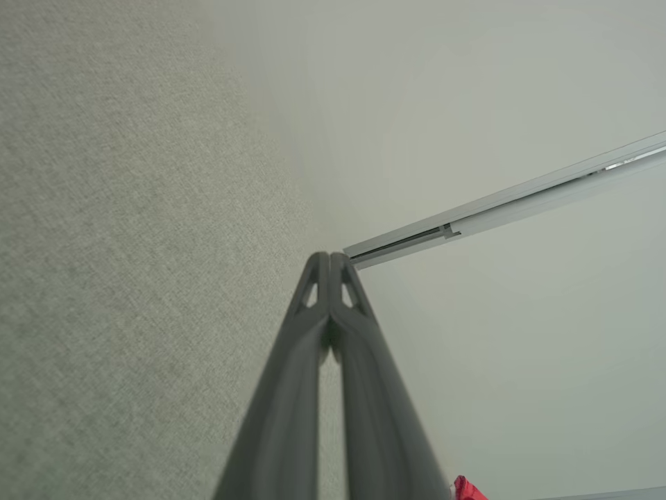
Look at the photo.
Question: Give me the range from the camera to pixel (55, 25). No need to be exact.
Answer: I'd estimate 18cm.

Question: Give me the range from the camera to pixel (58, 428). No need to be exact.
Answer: I'd estimate 12cm.

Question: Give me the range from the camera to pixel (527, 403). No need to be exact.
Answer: I'd estimate 87cm.

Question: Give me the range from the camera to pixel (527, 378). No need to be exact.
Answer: I'd estimate 86cm.

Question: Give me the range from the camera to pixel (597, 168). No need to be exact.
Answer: I'd estimate 62cm.

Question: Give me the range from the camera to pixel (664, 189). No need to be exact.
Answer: I'd estimate 61cm.

